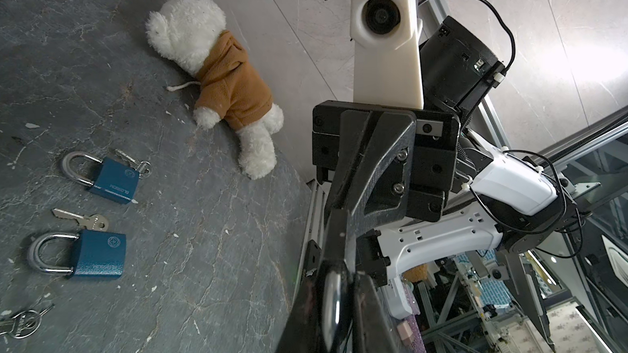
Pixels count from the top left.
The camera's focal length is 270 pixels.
### Does the key at (95,222) appear somewhere other than right of the photo's centre?
(A) yes (B) no
(A)

### Which border of the image, right or left, is nearer to the dark lock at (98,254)?
(A) left (B) right
(A)

